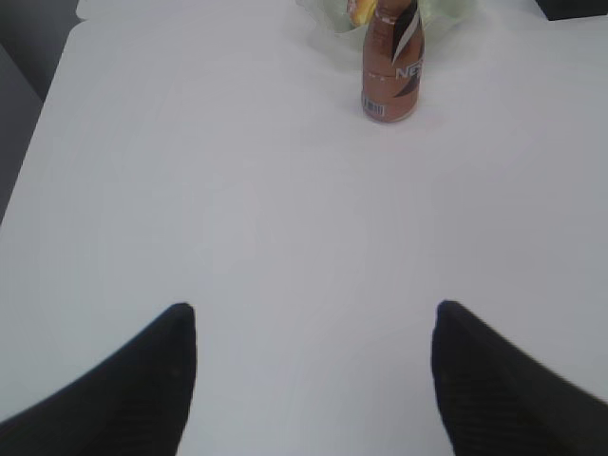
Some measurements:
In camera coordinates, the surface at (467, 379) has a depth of 97 millimeters.
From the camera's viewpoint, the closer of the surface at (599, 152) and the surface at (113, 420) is the surface at (113, 420).
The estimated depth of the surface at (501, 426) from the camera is 82 millimeters.
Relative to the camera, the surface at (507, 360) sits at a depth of 89 millimeters.
